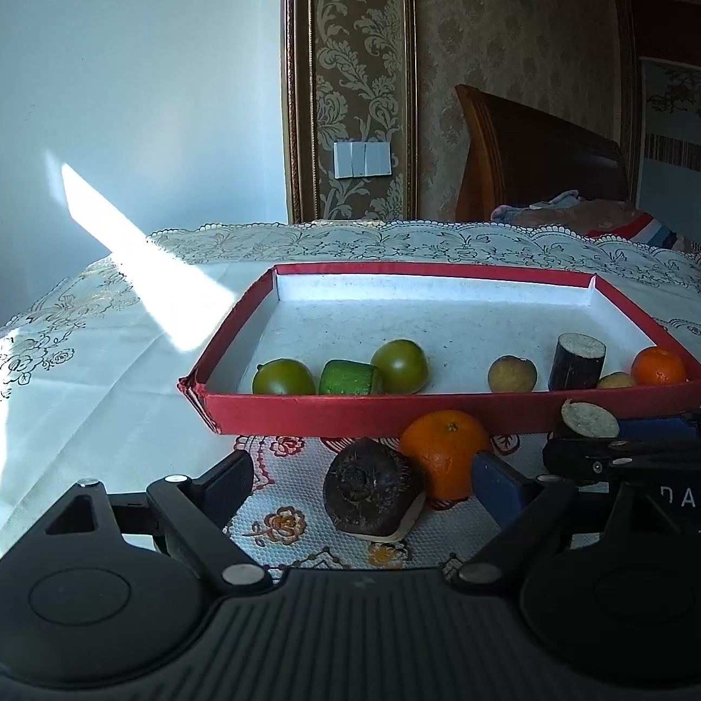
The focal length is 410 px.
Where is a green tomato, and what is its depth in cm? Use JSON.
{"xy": [284, 376], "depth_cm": 20.9}
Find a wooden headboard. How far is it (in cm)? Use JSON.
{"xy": [527, 154], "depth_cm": 124.6}
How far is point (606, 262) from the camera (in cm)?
51.4
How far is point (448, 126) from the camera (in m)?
1.104
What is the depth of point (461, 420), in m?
0.176
